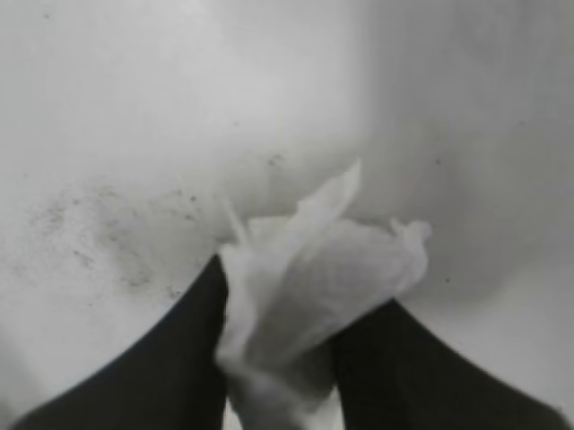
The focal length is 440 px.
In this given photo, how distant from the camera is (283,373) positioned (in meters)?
0.092

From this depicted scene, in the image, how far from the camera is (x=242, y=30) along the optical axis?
9.0 centimetres

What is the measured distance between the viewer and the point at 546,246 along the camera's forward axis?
0.380 feet

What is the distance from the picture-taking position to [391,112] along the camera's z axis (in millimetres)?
98

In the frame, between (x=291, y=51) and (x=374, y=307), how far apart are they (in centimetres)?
5.5

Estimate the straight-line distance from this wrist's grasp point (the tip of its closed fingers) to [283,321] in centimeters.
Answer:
2.9

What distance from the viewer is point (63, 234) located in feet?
0.392

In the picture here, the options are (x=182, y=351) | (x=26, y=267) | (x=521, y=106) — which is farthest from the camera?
(x=26, y=267)

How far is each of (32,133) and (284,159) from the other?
0.059 meters

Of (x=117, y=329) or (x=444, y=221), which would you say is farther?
(x=117, y=329)

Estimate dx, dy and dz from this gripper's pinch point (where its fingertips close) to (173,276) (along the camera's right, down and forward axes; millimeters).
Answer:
(-32, -3, 5)

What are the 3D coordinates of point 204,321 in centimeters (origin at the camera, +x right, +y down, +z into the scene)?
(-1.6, 2.4, 8.5)

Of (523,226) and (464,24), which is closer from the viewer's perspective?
(464,24)

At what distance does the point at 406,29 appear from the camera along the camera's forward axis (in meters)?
0.088

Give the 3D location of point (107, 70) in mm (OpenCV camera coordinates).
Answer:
(-39, -28, 95)

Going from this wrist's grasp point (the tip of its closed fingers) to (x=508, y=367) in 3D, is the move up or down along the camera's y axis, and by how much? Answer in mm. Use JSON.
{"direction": "down", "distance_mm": 29}

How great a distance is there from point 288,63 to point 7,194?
0.079m

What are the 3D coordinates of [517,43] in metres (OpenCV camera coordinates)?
(0.046, -0.031, 0.089)

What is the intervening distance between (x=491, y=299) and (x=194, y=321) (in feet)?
0.285

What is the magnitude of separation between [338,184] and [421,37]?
0.124 feet

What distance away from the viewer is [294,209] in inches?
4.44

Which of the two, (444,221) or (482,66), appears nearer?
(482,66)

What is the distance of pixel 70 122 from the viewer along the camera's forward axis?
0.102m

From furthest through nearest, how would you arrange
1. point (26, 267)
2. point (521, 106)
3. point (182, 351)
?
1. point (26, 267)
2. point (521, 106)
3. point (182, 351)

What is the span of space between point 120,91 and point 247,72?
0.094 feet

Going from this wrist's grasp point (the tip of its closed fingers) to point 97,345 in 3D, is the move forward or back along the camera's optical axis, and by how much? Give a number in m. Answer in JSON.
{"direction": "forward", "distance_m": 0.022}

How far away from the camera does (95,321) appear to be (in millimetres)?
137
